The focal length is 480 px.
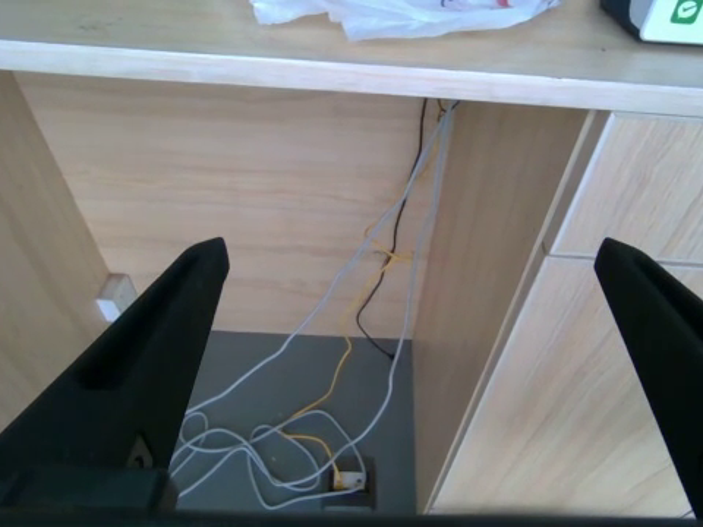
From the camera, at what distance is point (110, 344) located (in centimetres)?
9.2

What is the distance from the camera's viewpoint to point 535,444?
0.632 m

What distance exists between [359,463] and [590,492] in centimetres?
48.2

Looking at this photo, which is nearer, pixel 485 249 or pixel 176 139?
pixel 485 249

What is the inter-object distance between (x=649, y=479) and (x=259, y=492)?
2.402ft

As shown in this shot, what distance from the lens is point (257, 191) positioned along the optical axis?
3.170 ft

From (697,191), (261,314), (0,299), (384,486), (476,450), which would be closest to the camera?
(697,191)

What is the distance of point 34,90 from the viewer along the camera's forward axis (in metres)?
0.860

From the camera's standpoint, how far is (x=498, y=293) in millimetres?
500

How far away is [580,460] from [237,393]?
77.7 centimetres

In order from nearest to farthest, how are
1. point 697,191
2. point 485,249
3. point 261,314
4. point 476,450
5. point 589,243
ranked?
point 697,191
point 589,243
point 485,249
point 476,450
point 261,314

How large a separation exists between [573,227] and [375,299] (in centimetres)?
78.8

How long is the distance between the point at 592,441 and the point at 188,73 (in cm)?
62.7

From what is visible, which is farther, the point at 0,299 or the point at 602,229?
the point at 0,299

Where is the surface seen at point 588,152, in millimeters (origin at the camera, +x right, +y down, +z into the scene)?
(165, -76, 332)

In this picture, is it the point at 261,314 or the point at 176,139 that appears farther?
the point at 261,314

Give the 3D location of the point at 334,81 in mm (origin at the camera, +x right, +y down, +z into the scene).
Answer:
(-9, -111, 303)

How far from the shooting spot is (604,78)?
0.971ft

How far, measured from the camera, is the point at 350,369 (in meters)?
1.191

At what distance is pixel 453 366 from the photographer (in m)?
0.696

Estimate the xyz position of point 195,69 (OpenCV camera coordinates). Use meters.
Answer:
(-0.094, -0.117, 0.306)

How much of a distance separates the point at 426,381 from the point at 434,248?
0.254 metres

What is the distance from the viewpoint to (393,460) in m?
1.053
